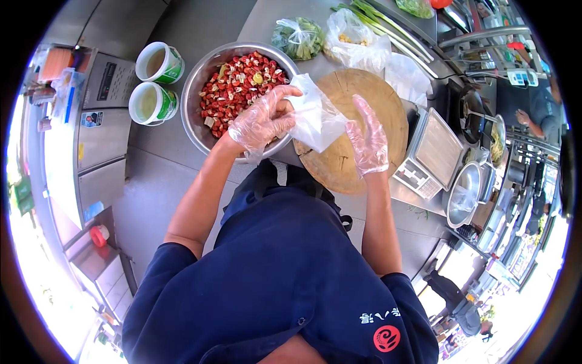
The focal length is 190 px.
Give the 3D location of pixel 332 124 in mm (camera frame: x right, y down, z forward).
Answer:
(93, -114, 391)

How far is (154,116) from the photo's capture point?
3.105 feet

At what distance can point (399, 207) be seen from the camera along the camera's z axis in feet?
4.583

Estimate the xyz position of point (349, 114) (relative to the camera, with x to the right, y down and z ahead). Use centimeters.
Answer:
(18.1, -18.9, 52.6)

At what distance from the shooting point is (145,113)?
40.76 inches

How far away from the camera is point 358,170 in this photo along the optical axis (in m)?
0.322

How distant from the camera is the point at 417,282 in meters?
1.909

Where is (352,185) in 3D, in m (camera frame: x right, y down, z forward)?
(0.213, 0.030, 0.612)

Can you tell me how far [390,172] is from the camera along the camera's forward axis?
0.601 metres

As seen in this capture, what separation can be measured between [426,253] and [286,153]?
7.525 ft

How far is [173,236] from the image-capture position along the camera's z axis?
0.287 metres

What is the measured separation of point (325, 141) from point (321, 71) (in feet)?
1.550

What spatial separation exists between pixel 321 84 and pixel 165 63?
1086 millimetres

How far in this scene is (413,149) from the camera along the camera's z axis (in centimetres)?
60.3

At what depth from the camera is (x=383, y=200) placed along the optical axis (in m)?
0.319

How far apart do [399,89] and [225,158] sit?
2.378 ft
